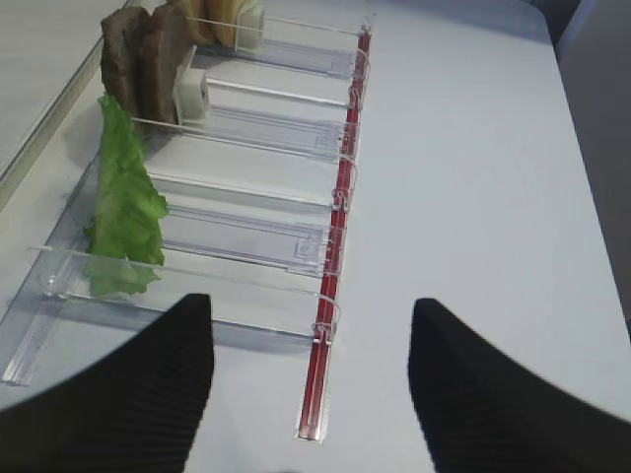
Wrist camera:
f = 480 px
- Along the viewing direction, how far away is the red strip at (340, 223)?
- Around 35.3 cm.
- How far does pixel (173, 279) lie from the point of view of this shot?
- I'd say 31.3 cm.
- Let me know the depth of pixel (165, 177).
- It's 36.1 cm away.
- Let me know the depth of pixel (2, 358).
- The camera is 27.3 cm from pixel (2, 358).
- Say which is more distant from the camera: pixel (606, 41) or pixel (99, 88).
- Pixel (606, 41), I'd say.
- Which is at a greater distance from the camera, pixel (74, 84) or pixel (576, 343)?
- It would be pixel (74, 84).
